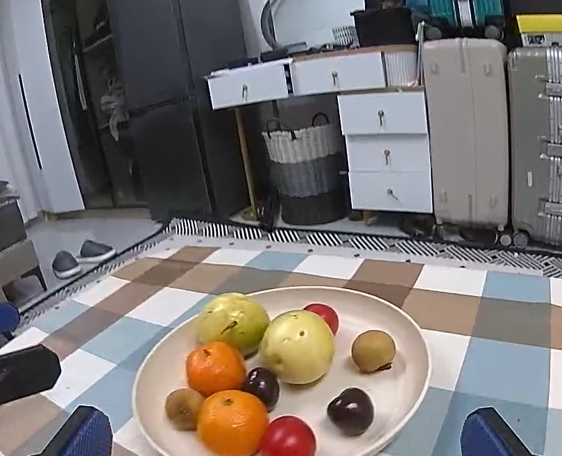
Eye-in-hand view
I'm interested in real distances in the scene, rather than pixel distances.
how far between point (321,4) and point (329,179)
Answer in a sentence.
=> The distance is about 104 centimetres.
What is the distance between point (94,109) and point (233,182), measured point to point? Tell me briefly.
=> ~146 centimetres
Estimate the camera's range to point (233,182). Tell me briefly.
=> About 257 centimetres from the camera.
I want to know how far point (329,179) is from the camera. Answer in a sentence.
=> I'd say 224 centimetres.
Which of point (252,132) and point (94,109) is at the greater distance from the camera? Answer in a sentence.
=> Point (94,109) is deeper.
